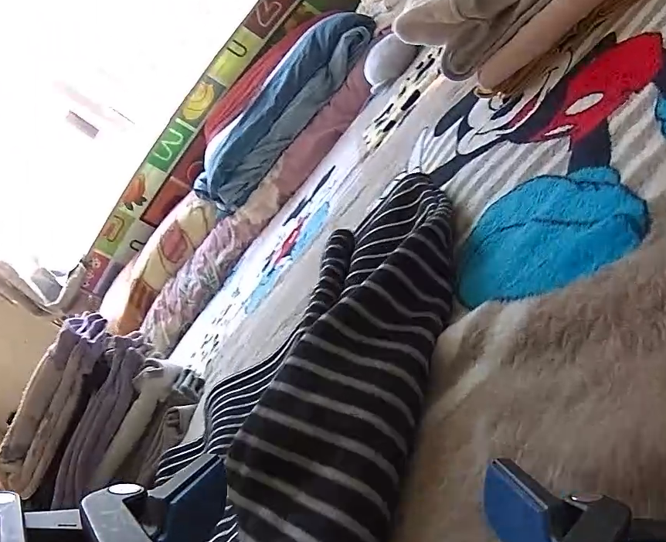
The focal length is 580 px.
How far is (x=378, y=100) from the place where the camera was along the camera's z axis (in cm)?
101.2

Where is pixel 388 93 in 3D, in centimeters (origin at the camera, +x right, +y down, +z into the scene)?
(9.4, -31.1, 97.4)

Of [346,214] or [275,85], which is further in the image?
[275,85]

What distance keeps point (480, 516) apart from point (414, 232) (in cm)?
15.5

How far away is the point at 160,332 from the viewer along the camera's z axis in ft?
4.812

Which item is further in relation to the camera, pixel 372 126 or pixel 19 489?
pixel 372 126

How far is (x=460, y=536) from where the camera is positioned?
0.489 ft

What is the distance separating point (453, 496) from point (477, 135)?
10.86 inches

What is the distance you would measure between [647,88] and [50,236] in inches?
80.62

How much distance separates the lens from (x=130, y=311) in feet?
5.074

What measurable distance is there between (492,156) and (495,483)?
251mm

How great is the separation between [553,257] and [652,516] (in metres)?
0.115

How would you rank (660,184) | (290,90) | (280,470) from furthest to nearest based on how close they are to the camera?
1. (290,90)
2. (280,470)
3. (660,184)

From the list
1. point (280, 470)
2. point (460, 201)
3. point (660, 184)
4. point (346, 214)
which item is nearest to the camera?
point (660, 184)

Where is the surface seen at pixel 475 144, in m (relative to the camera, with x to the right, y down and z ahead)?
(0.094, -0.085, 0.370)

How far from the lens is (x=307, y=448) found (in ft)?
0.652

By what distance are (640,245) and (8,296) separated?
2.060 metres

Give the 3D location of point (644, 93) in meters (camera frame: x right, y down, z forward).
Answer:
(0.135, -0.081, 0.218)

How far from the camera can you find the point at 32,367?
82.90 inches

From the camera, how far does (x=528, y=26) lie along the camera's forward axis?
336 mm

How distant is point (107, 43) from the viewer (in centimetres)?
174.9

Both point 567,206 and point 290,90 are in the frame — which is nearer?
point 567,206

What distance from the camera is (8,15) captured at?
1693 mm
